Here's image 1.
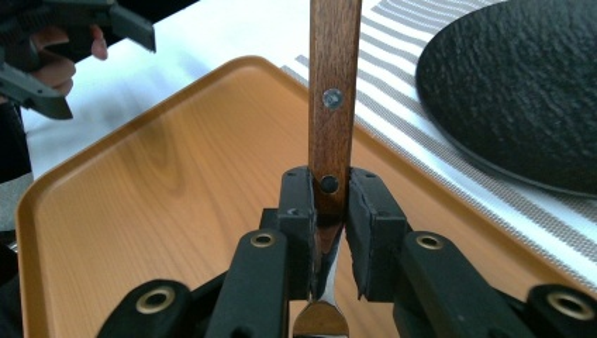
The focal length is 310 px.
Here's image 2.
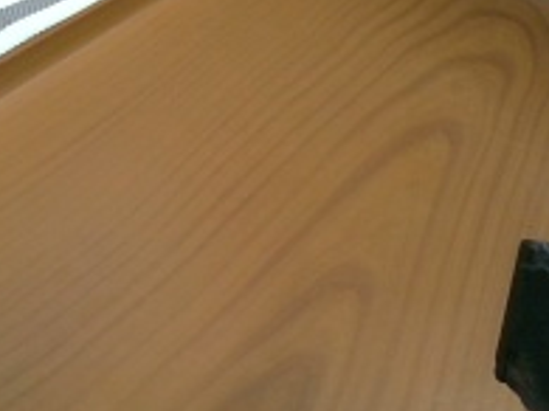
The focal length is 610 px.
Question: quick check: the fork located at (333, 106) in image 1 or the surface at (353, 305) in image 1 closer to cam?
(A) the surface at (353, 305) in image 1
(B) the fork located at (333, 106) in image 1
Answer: B

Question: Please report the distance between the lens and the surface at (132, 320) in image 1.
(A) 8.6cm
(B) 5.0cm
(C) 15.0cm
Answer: B

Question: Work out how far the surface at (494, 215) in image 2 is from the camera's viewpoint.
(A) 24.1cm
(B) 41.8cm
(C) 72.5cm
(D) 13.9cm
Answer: A

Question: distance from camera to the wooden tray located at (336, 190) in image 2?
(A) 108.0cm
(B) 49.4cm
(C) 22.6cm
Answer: C

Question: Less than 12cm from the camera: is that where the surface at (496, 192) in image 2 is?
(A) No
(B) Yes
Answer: A

